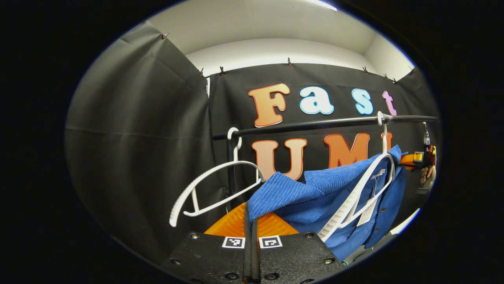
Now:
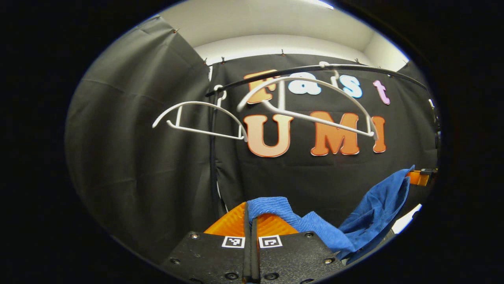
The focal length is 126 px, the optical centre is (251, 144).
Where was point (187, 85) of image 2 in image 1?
[182, 108]
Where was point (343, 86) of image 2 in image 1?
[355, 103]
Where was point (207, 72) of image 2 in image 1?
[204, 86]
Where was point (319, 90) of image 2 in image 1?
[332, 108]
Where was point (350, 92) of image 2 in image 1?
[362, 108]
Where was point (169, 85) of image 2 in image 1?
[162, 112]
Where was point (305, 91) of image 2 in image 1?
[318, 111]
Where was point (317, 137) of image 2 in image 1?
[330, 162]
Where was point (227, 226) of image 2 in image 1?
on the gripper
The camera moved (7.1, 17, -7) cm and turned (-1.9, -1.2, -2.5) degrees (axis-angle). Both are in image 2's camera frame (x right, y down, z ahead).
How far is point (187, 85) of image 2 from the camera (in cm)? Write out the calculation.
In image 1: (182, 108)
Lens distortion: too large to triangulate
Estimated depth ≈ 67.6 cm
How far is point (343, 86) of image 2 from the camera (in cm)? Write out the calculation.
In image 1: (355, 103)
Lens distortion: too large to triangulate
Estimated depth ≈ 65.3 cm
